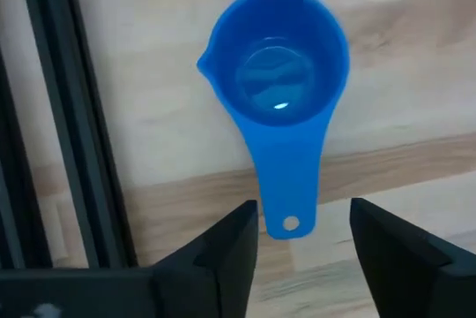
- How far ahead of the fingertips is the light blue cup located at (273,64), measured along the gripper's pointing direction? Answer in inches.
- roughly 4.1 in
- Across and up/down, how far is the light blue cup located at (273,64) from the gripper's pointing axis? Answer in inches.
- 0.5 in to the left / 2.0 in up
